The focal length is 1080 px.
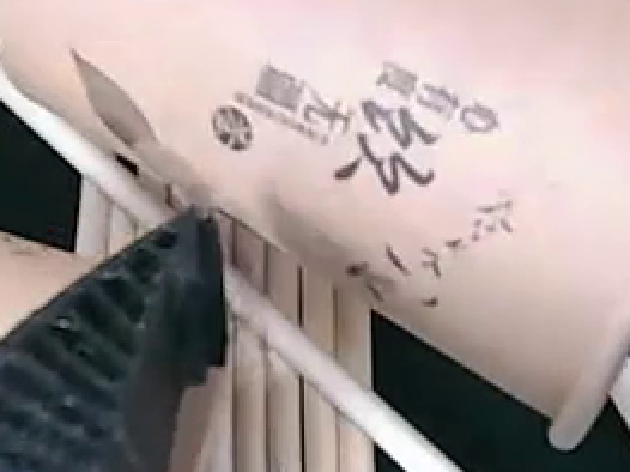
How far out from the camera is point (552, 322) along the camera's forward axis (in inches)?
4.55

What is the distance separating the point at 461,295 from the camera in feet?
0.401

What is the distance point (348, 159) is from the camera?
12.3cm

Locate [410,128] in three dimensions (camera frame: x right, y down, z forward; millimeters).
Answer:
(10, -12, 118)

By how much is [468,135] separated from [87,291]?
0.142 ft

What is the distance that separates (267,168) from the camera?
13.2 cm

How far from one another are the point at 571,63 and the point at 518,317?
2.8 cm

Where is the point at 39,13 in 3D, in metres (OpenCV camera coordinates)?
(-0.037, -0.030, 0.143)

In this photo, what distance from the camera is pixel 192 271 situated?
0.124 meters

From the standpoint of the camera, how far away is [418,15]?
0.383 feet

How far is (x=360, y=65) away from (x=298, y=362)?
60 millimetres

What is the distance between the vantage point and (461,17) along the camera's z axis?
115 mm

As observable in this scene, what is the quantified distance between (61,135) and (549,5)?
0.088m

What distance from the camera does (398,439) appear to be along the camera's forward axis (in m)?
0.158

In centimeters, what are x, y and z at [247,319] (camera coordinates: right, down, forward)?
(-1.0, 1.3, 17.1)

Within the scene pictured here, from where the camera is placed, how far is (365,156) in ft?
0.400

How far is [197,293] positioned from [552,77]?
4.6 centimetres

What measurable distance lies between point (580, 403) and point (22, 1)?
3.43 inches
